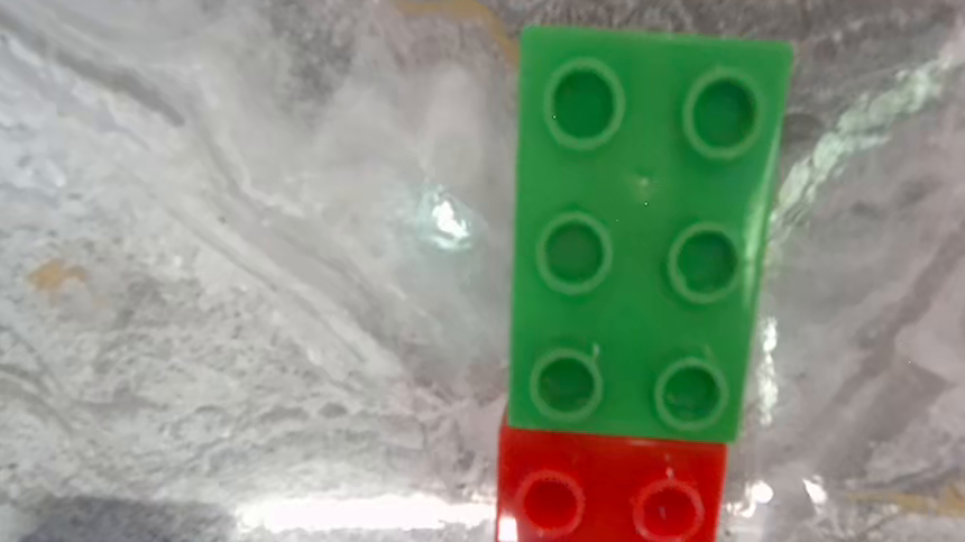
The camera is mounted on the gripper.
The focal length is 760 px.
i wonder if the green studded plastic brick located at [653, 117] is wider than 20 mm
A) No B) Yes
B
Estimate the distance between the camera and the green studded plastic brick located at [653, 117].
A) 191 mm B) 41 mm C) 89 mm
C
